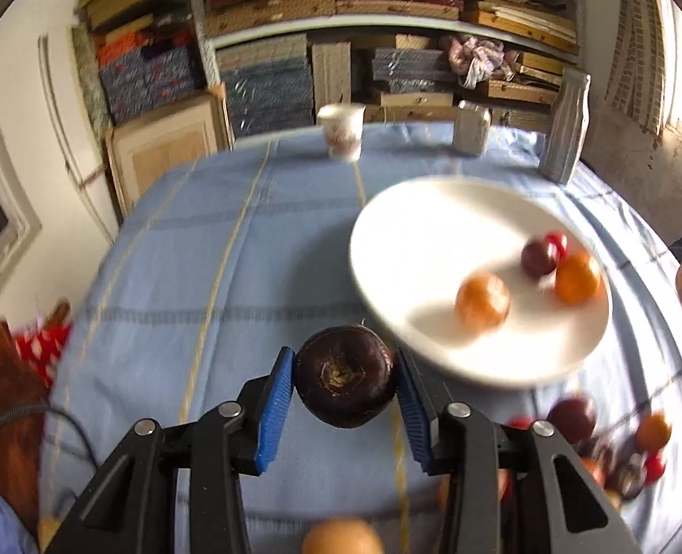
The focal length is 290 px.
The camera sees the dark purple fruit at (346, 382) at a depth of 103 mm.
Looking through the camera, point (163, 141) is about 1001 mm away.
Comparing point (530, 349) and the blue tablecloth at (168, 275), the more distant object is the blue tablecloth at (168, 275).
